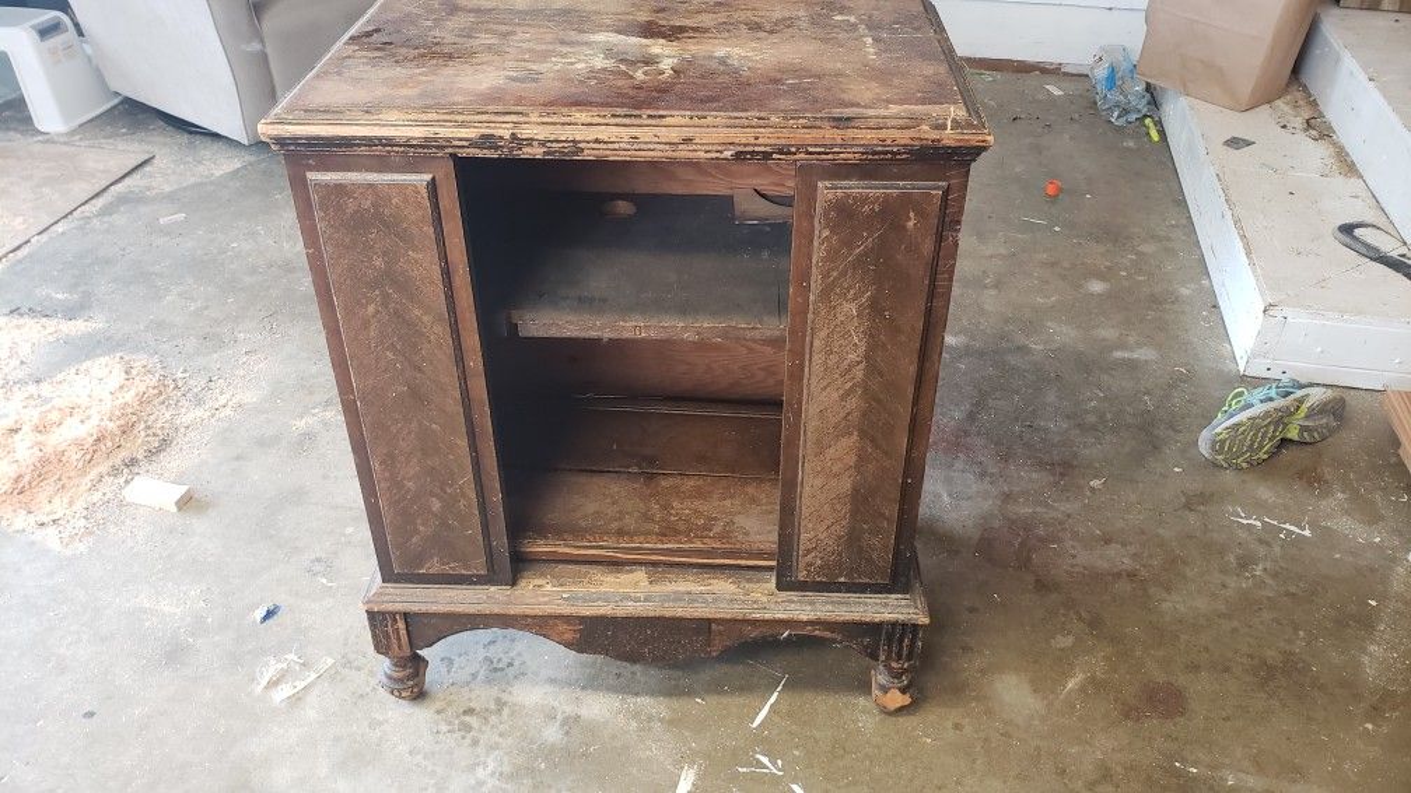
[request] How far back from the lens is the green and gray shoe? Tell me briefly.
[reply] Its depth is about 2.39m.
[request] Tell me how wide the green and gray shoe is. Tell me briefly.
[reply] Around 0.10m, I'd say.
[request] Determine the physical width of the cabinet front panel at [861, 375]. Tell me briefly.
[reply] The cabinet front panel at [861, 375]: about 0.15m.
